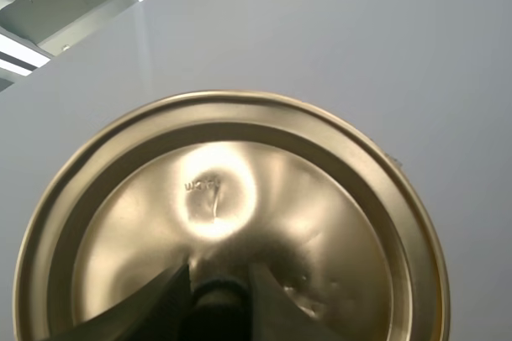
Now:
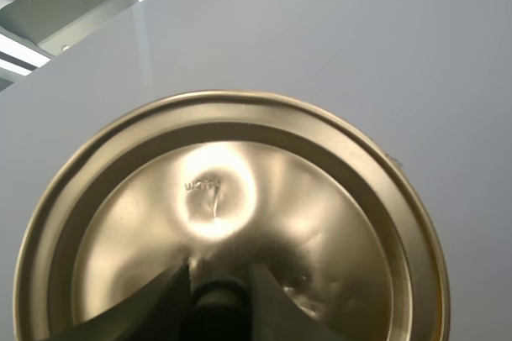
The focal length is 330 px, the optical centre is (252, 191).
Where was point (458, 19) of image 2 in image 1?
[459, 19]
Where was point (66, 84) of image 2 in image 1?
[66, 84]
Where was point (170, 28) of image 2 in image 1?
[169, 28]
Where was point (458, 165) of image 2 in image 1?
[459, 165]
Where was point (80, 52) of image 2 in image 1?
[79, 52]
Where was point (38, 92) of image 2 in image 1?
[37, 93]
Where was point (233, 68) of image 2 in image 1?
[233, 68]
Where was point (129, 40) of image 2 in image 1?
[129, 41]
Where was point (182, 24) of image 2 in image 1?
[182, 25]
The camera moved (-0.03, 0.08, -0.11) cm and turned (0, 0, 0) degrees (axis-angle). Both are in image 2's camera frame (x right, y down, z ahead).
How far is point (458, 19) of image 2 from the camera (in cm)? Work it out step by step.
Same point in image 1: (459, 19)
Lens distortion: small
Corrected for the turn = (459, 19) rotated by (0, 0, 0) degrees = (459, 19)
Parallax in x = 459 - 458 = 1 px, too small to triangulate
Depth by eye ~ 36.9 cm
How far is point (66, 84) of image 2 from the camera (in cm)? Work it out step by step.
Same point in image 1: (66, 84)
Lens distortion: small
Corrected for the turn = (66, 84) rotated by (0, 0, 0) degrees = (66, 84)
Parallax in x = 66 - 66 = 0 px, too small to triangulate
Depth by eye ~ 37.5 cm
